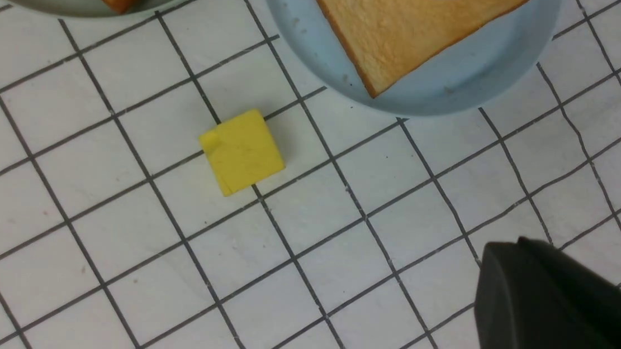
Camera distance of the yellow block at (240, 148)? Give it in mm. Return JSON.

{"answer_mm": 258}

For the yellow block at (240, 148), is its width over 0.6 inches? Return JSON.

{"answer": true}

